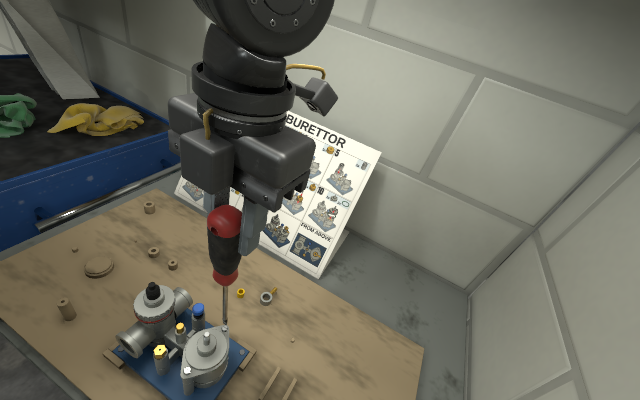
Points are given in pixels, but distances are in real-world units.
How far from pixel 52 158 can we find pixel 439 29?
0.829m

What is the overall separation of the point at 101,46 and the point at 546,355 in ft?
4.231

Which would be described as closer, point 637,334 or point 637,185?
point 637,334

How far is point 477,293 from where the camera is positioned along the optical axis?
0.655m

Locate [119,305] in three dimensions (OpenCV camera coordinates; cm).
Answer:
(-32.9, 17.3, 45.8)

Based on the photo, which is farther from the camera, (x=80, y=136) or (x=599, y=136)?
(x=80, y=136)

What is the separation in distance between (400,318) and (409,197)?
0.861 ft

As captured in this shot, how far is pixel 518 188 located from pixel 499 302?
224mm

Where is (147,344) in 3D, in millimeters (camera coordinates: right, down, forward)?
(-234, 196, 380)

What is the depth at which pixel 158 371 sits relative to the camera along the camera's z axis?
38.1 cm

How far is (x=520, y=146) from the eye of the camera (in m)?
0.501

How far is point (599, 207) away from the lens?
0.414 metres

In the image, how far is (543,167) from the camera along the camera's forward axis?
0.500 meters

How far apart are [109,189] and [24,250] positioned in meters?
0.255

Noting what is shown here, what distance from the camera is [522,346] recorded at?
0.424 m

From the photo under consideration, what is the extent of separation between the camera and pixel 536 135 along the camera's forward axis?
0.484 metres

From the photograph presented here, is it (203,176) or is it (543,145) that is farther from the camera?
(543,145)

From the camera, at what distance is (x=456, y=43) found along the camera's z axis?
1.557 feet

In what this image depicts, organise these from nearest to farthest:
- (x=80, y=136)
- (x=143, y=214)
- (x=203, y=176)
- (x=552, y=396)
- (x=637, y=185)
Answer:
(x=203, y=176) → (x=552, y=396) → (x=637, y=185) → (x=143, y=214) → (x=80, y=136)

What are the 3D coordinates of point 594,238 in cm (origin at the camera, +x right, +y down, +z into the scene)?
(38.6, 5.4, 39.3)

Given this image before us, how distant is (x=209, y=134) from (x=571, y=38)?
535 mm

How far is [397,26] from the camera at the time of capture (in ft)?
1.643

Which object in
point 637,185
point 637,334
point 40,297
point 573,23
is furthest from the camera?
point 40,297
